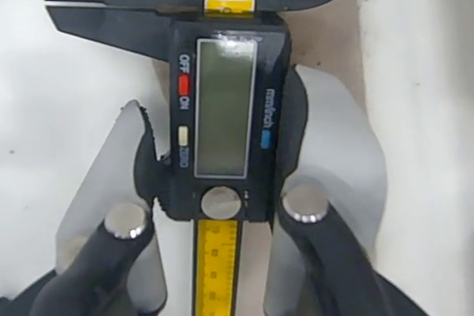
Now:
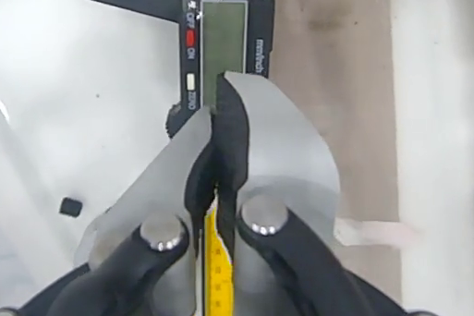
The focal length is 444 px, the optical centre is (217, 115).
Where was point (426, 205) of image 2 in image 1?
[408, 258]
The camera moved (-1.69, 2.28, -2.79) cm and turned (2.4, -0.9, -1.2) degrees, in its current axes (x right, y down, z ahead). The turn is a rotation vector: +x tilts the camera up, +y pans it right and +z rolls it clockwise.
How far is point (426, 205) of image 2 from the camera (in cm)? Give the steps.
In image 1: (408, 258)
Lens distortion: small
Without the rotation = (408, 258) rotated by (-2.4, 0.9, 1.2) degrees = (416, 284)
Shift in y = 284 − 205 = 79 px
Pixels from centre = 284 − 115 = 169 px
Depth = (focal length × move down − pixels from centre × move ahead) / shift = (444 × 2.28 − 169 × (-2.79)) / 79 = (1012.32 − (-471.51)) / 79 = 1483.83 / 79 = 18.8 cm
